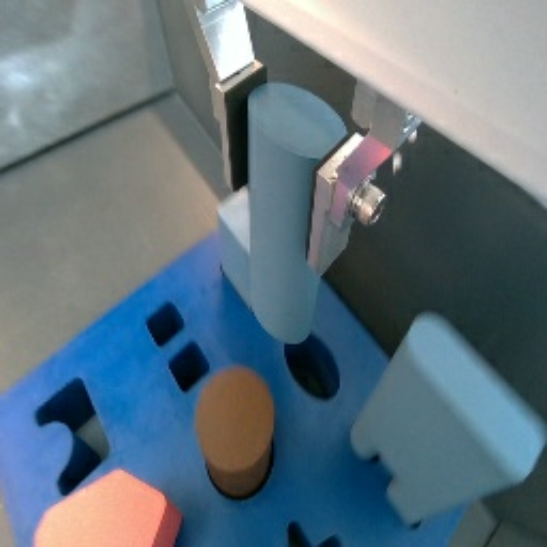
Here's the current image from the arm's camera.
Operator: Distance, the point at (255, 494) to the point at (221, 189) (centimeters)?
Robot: 25
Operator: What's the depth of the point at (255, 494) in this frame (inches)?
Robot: 8
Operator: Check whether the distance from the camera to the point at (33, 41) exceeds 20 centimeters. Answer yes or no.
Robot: yes
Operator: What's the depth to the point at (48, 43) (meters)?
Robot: 0.39
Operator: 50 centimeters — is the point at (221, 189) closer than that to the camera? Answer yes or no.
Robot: yes
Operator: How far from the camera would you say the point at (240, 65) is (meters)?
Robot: 0.13
